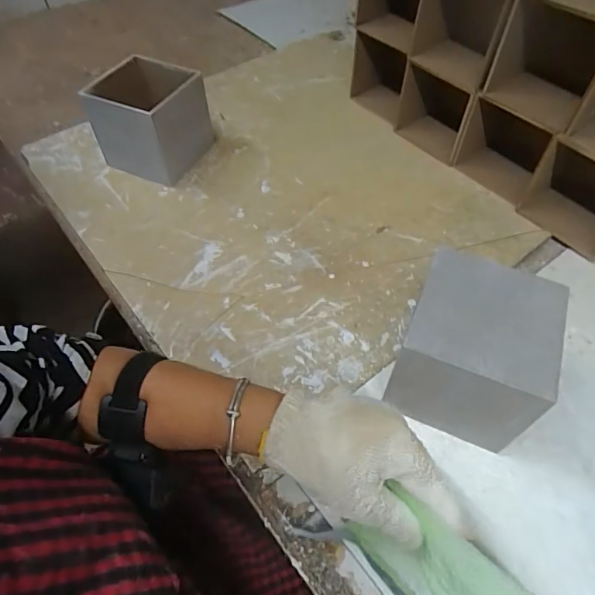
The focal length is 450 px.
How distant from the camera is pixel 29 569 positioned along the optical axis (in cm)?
21.1

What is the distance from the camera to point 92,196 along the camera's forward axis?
0.601 metres

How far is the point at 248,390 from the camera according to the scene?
32.6 centimetres

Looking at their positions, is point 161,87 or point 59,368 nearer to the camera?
point 59,368

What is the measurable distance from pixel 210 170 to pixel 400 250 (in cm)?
29.2

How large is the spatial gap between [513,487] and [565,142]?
0.370 meters

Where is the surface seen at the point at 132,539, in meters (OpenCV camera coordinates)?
(-0.101, 0.149, 0.274)

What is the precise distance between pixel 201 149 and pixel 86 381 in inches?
16.62

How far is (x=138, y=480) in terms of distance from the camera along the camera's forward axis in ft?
1.069

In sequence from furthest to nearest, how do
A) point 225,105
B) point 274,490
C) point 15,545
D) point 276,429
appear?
1. point 225,105
2. point 274,490
3. point 276,429
4. point 15,545

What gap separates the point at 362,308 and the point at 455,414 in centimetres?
16.0

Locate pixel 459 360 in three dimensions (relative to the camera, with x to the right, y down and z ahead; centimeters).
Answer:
(11.6, 4.5, 31.8)

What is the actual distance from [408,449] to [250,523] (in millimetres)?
293

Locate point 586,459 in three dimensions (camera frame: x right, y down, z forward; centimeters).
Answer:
(25.1, 14.0, 38.7)

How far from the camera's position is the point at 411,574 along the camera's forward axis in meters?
0.312

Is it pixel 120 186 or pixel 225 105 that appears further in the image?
pixel 225 105

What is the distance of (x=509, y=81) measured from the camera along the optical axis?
0.561 m

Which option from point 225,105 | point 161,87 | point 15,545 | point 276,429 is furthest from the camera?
point 225,105

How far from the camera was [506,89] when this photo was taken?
21.94 inches

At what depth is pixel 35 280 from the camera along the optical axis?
2.759ft

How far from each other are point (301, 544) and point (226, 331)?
0.212 metres

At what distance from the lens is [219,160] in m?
0.647

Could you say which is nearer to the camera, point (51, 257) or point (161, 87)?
point (161, 87)
